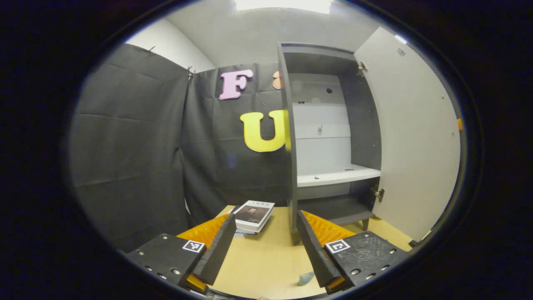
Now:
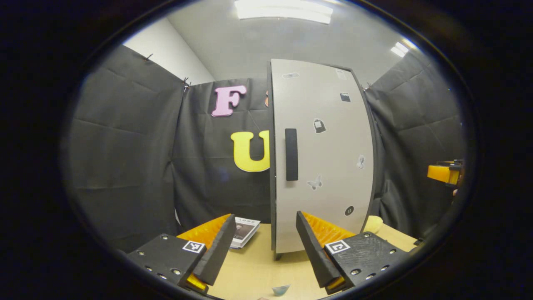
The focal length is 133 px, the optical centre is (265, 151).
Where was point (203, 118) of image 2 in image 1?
[211, 102]
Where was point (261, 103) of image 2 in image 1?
[268, 85]
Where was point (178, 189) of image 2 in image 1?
[188, 175]
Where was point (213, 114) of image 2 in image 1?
[220, 97]
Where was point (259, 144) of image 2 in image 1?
[269, 124]
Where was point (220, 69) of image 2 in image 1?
[222, 58]
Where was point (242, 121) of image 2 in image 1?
[250, 103]
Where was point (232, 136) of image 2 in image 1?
[241, 117]
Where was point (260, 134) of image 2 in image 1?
[270, 114]
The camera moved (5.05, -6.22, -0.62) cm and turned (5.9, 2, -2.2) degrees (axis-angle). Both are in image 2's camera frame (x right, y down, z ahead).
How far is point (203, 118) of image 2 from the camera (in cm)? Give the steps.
Match in image 1: (211, 102)
Lens distortion: too large to triangulate
Depth by eye ≈ 103.3 cm
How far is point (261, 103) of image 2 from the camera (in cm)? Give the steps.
Match in image 1: (268, 85)
Lens distortion: too large to triangulate
Depth by eye ≈ 107.7 cm
